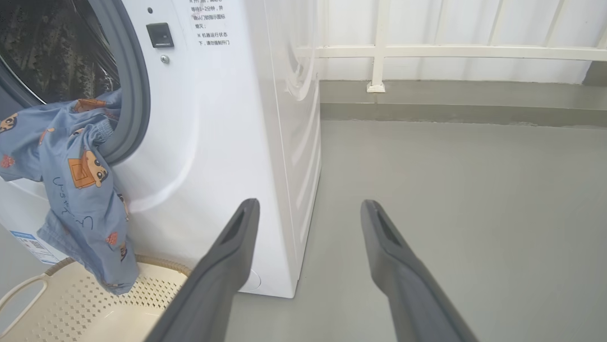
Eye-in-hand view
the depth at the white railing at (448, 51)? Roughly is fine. Around 0.99 m.
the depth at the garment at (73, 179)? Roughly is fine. Around 0.34 m.
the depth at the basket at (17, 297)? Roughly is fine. Around 0.40 m.
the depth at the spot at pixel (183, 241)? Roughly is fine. Around 0.42 m.
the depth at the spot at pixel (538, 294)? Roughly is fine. Around 0.45 m.
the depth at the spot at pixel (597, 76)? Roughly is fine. Around 0.98 m.
